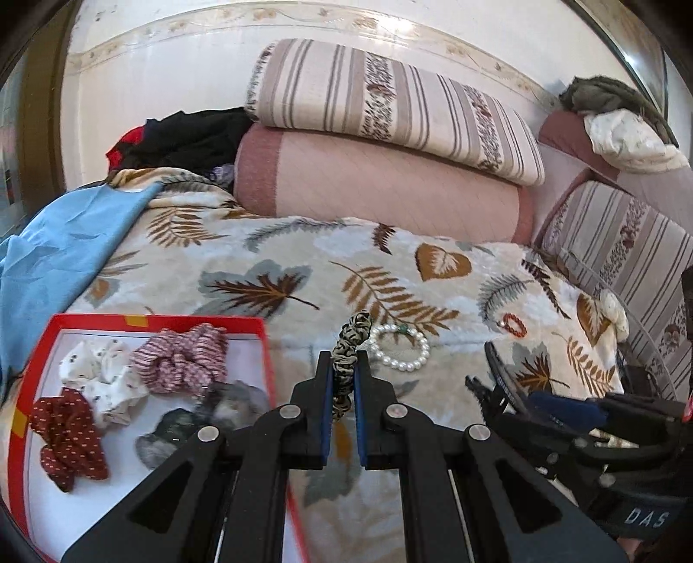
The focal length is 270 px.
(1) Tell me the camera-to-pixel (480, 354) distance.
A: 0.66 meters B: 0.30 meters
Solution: B: 0.30 meters
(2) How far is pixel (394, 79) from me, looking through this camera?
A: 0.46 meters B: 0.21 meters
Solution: A: 0.46 meters
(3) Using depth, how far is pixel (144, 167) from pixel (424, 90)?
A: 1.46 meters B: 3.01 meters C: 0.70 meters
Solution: C: 0.70 meters
